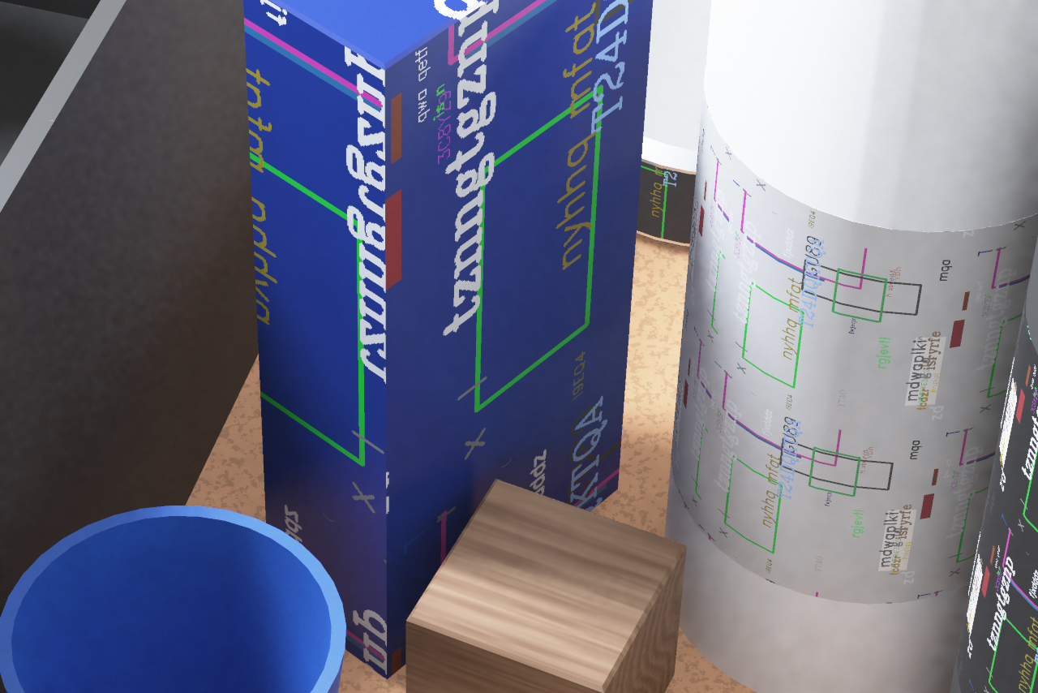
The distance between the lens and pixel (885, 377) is 66.9 cm.
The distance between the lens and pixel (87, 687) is 67.7 cm.
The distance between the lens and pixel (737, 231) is 66.6 cm.
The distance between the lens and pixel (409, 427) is 69.8 cm.
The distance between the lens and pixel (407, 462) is 70.6 cm.
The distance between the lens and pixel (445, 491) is 72.7 cm.
